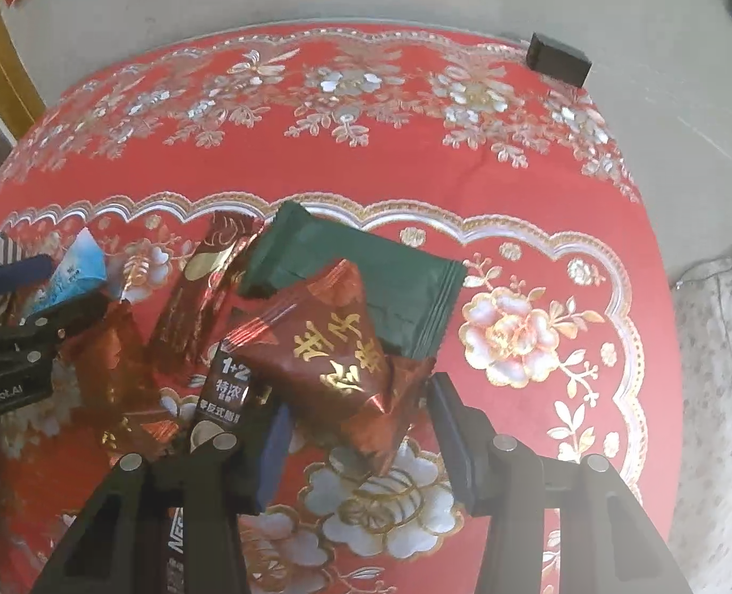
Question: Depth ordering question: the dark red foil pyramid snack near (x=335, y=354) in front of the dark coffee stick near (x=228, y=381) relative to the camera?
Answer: yes

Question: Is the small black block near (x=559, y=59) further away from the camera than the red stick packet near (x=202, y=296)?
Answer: yes

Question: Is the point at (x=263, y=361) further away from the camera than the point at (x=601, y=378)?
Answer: no

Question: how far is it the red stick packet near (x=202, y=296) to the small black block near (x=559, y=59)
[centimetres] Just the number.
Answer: 38.1

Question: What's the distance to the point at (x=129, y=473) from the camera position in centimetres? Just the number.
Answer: 5.5

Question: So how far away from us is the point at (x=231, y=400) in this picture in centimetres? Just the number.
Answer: 11.7

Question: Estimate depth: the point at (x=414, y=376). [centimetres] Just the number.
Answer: 10.7

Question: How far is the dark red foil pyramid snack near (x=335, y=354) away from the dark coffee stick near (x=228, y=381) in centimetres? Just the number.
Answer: 5.7

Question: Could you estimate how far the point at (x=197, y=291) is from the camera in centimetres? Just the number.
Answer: 13.5

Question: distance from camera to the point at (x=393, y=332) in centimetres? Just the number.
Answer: 13.0

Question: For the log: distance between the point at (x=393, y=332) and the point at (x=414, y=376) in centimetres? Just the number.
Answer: 2.7

